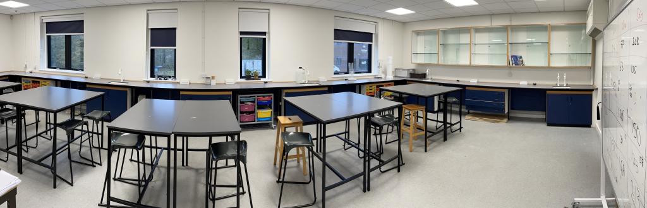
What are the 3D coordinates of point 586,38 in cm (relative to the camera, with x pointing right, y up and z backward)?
(505, 125, -630)

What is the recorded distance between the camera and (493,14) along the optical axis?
7102mm

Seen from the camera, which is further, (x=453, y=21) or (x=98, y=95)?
(x=453, y=21)

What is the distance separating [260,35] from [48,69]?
5.43 metres

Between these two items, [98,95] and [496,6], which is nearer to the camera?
[98,95]

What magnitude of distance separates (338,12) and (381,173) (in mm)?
4481

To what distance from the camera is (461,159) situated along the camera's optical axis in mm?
4059

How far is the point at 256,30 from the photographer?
20.3 feet

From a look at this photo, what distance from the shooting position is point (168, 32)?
20.3 feet

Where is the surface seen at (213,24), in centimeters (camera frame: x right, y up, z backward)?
(-201, 145, -597)

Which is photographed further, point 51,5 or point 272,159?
point 51,5

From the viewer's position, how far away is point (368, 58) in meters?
8.22

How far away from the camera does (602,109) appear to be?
87.4 inches

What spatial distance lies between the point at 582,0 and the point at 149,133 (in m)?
6.69

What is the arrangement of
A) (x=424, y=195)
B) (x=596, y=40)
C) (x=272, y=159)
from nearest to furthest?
1. (x=424, y=195)
2. (x=272, y=159)
3. (x=596, y=40)

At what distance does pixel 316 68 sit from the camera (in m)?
6.88

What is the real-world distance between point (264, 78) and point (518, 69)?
5.37 metres

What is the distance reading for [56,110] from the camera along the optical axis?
120 inches

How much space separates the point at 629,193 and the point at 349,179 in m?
1.95

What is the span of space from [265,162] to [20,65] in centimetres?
799

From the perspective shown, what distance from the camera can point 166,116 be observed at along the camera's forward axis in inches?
113

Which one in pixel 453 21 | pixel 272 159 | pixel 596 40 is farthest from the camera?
pixel 453 21

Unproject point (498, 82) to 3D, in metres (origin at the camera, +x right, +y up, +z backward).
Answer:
(3.88, 0.48, -7.24)
